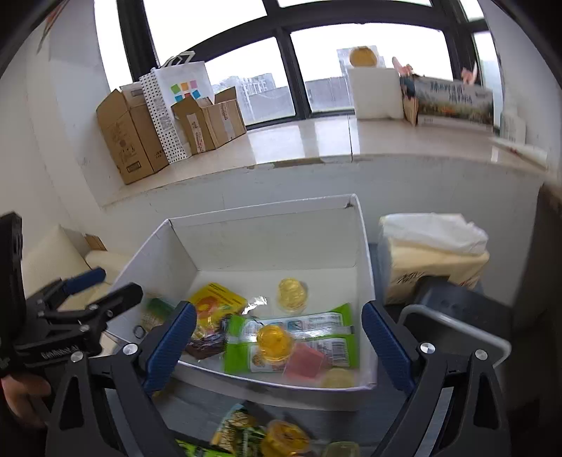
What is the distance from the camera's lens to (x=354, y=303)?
0.830 ft

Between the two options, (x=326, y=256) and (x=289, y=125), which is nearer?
(x=326, y=256)

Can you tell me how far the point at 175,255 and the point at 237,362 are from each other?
20.3cm

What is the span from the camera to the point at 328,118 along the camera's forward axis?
2.292 ft

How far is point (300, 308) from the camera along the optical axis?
10.66 inches

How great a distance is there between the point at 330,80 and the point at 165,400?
1.027 meters

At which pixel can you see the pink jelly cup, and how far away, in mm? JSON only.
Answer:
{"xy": [305, 361], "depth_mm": 200}

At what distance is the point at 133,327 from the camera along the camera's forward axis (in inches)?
9.11

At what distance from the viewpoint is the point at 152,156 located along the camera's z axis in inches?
25.88

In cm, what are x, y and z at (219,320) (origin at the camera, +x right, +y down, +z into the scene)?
(-7.6, 10.1, 26.4)

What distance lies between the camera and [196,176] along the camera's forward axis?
438 millimetres

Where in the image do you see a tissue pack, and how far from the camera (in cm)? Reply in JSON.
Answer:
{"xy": [432, 253], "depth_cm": 18.4}

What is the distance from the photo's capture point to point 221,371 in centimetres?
22.1

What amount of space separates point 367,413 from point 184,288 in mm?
328

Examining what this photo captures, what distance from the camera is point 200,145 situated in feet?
2.197

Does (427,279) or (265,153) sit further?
(265,153)

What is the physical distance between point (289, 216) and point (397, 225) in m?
0.129

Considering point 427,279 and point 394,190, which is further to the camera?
point 394,190

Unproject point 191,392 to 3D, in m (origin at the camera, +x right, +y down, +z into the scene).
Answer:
(-0.105, 0.183, 0.204)
